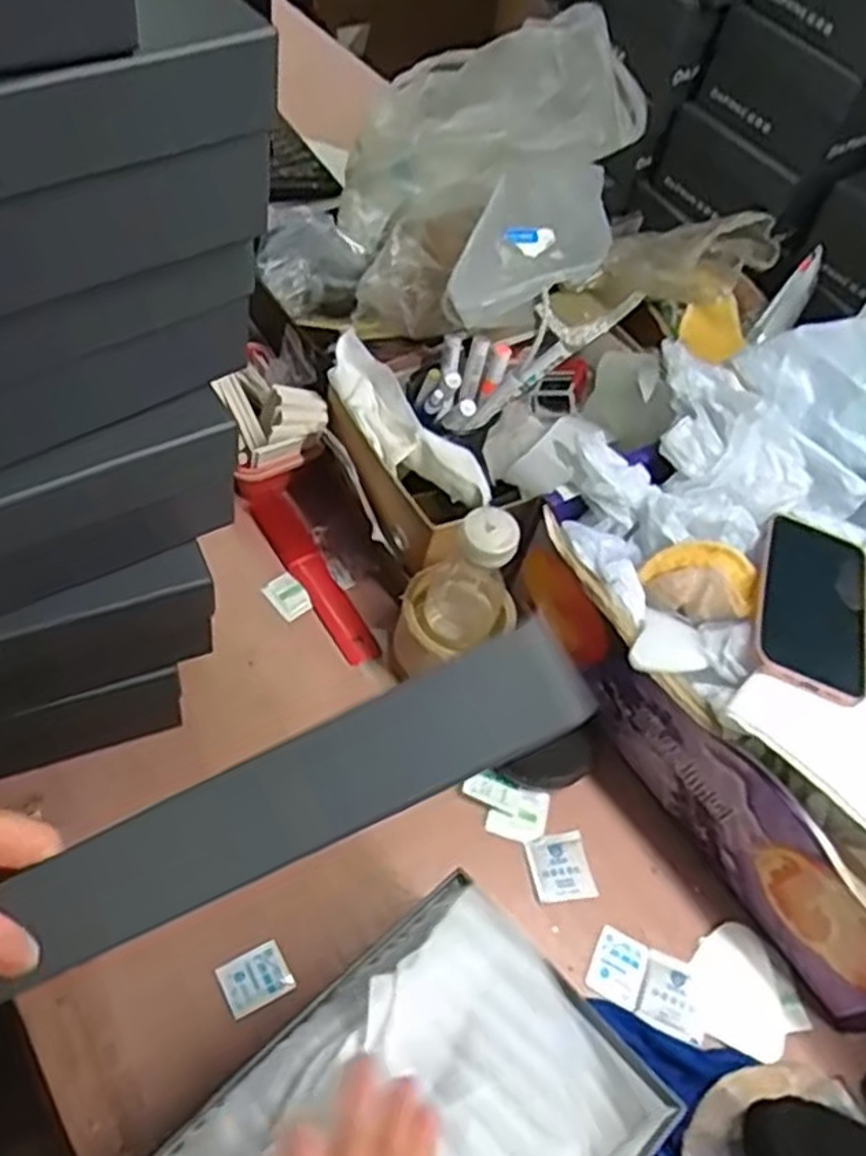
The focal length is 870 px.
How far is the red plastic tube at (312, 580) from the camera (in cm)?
78.0
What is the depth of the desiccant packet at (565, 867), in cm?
64.3
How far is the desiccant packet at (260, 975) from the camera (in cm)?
59.5
